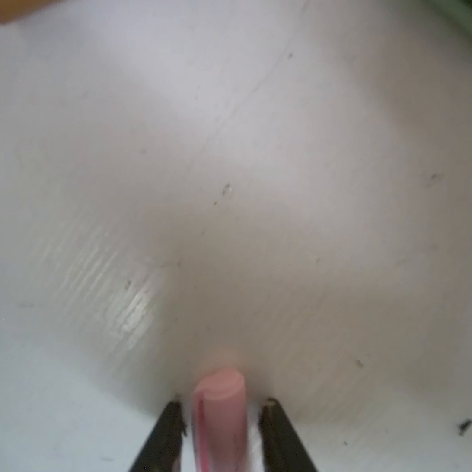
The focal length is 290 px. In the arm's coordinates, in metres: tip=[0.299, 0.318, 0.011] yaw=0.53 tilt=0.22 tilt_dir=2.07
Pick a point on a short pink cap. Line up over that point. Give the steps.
Short pink cap: at (223, 440)
Going straight down, the gripper lands at: (219, 417)
Error right in the picture: about 0.002 m
Error up in the picture: about -0.002 m
Picture right, in the arm's axes = (cos(yaw), sin(yaw)) = (cos(0.53), sin(0.53)) = (0.863, 0.506)
Picture up, in the arm's axes = (-sin(yaw), cos(yaw)) = (-0.506, 0.863)
Move = error right * picture right + error up * picture up = 0.002 * (0.863, 0.506) + (-0.002) * (-0.506, 0.863) = (0.003, -0.001) m
Goal = tip + move = (0.299, 0.318) + (0.003, -0.001) = (0.302, 0.317) m
Length of the move = sqrt(0.003^2 + (-0.001)^2) = 0.003 m
Already lined up (within 0.02 m)? 0.003 < 0.02, so yes
